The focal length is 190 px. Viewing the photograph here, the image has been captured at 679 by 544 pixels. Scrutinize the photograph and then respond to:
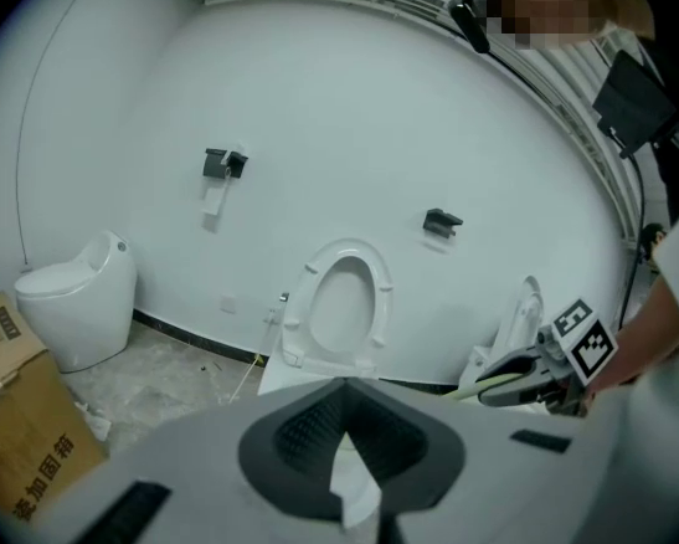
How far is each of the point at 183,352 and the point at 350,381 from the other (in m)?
1.281

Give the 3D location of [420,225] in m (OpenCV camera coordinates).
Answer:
(0.423, -0.251, 0.932)

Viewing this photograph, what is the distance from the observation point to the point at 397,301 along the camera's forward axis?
0.988 meters

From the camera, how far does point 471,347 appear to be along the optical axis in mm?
1058

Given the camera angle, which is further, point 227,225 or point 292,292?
point 227,225

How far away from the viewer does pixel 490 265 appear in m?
0.985

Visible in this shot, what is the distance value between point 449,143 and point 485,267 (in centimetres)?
77.5

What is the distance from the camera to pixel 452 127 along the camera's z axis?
854 millimetres

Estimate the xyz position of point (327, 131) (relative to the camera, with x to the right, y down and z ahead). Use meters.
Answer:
(-0.067, -0.712, 0.834)

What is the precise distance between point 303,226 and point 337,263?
0.385m

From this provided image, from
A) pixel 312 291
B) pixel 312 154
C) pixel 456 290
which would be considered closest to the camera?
pixel 312 291

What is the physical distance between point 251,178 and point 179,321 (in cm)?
93.8

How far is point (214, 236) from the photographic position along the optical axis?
2.893 ft

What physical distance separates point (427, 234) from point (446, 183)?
0.315 m

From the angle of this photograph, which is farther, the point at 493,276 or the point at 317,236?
the point at 493,276

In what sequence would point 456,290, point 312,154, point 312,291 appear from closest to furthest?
point 312,291, point 312,154, point 456,290

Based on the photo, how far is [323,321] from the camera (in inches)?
24.74

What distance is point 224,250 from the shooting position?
896mm

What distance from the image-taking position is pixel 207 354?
935 millimetres

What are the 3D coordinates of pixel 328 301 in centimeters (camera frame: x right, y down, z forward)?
(-3.9, 10.0, 63.7)

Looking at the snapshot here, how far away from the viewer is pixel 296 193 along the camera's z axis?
0.877 meters

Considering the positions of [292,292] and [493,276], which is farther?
[493,276]

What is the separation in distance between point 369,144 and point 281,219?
582 millimetres
